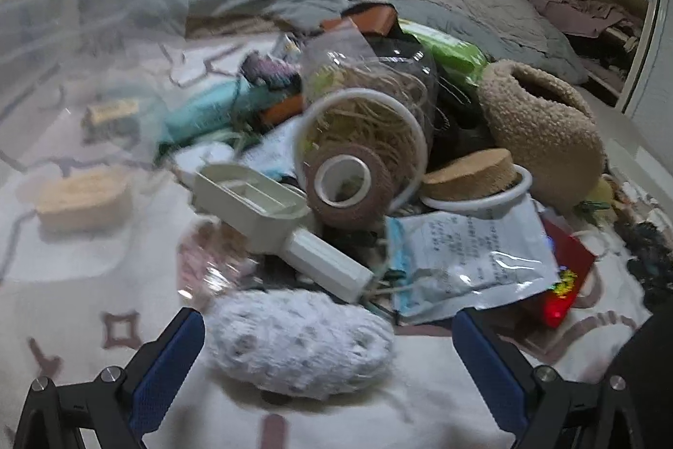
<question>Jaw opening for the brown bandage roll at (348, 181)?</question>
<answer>4.6cm</answer>
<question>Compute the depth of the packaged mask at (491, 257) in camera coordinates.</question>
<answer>14.6cm</answer>
